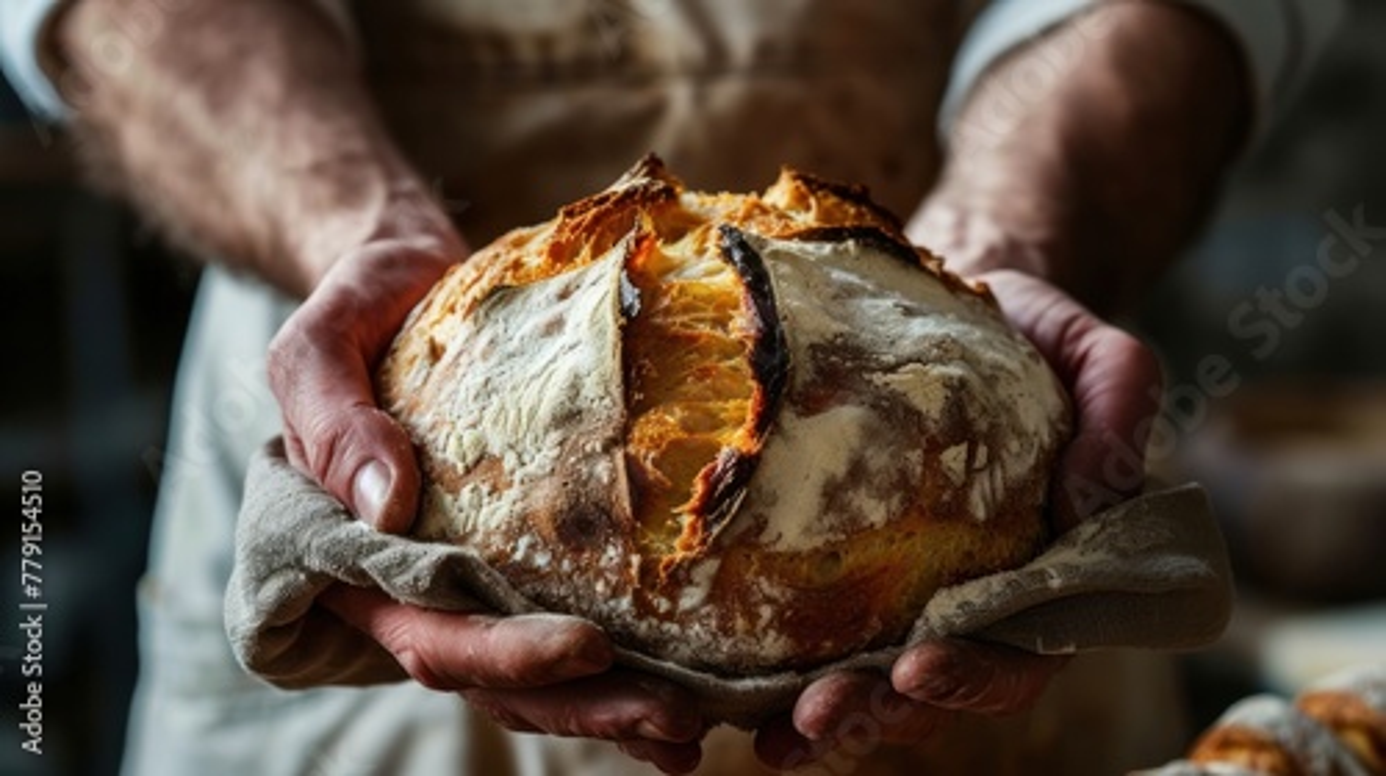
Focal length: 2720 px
The crusty bread loaf @ (727, 419) appears at a camera distance of 0.816 m.
The depth of the napkin under bread is 0.806 m.
Between the point at (209, 425) and the point at (683, 331), the one lying at greater depth is the point at (209, 425).
The point at (877, 630) has a depth from the camera of 0.813 m.
The point at (389, 364) has a depth from the camera of 0.882 m.
The 3D distance between the crusty bread loaf @ (727, 419) and the napkin under bread @ (1015, 608) comes to 0.102 m.
distance from the point at (877, 630) to the point at (683, 331) is roughly 0.108 m
